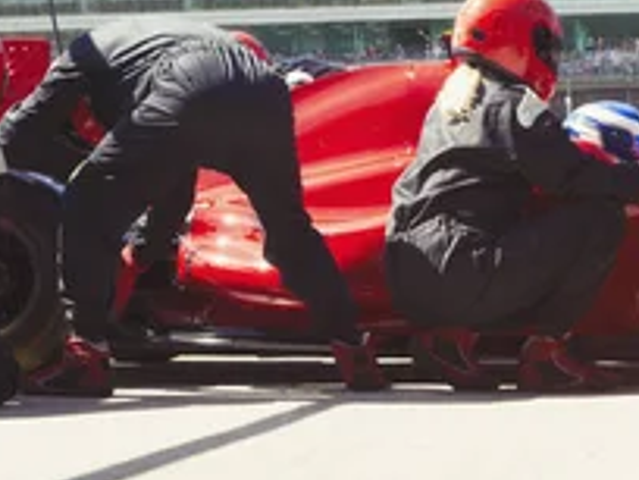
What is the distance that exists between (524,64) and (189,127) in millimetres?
1251

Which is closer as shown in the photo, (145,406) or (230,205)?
(145,406)

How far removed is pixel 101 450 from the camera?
3574 millimetres

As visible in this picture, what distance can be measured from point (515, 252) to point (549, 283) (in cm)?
17

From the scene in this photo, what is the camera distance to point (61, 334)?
5.40m

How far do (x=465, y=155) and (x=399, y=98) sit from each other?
2.77ft

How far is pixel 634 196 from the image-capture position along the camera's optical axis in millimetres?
4993

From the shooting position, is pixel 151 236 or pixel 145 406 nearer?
pixel 145 406

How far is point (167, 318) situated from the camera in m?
5.67

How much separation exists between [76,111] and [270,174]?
3.39 feet

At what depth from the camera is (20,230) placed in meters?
5.40

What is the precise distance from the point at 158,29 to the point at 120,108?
0.33 meters

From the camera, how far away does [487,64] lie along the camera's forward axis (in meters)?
5.27

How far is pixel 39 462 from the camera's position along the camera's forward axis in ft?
11.1

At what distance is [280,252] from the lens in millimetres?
5168

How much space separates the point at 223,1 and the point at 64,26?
4.99m

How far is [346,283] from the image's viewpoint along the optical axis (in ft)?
17.5

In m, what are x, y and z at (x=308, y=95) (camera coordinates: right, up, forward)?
(-0.05, 0.61, 6.09)

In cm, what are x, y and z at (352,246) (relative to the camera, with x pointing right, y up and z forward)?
(13, -2, 551)

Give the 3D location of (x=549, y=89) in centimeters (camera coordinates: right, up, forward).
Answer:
(88, 58, 551)
